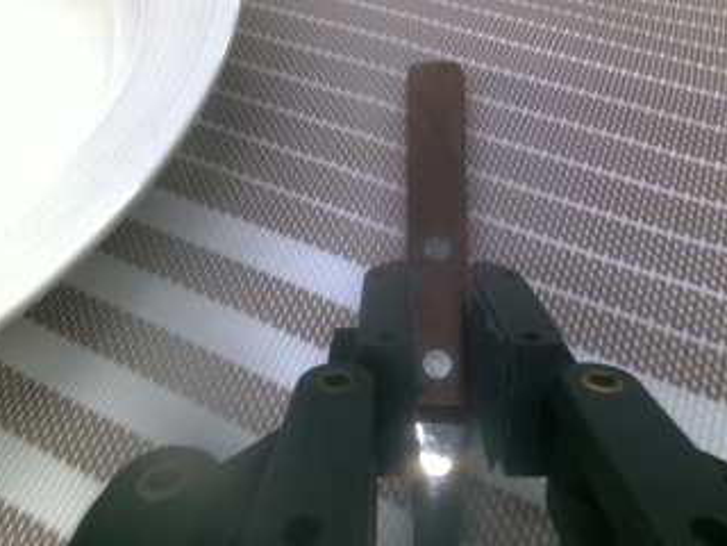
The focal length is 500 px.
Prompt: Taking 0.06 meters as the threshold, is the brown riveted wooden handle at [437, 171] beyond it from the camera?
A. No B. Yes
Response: B

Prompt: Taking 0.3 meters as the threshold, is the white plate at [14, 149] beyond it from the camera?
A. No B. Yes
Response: A

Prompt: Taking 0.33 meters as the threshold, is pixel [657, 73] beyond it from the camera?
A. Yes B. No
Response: B

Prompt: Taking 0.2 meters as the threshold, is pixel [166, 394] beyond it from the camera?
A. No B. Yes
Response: A

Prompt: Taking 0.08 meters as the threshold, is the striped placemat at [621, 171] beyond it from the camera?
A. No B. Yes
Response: B

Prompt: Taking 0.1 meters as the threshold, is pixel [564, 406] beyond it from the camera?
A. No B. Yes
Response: A

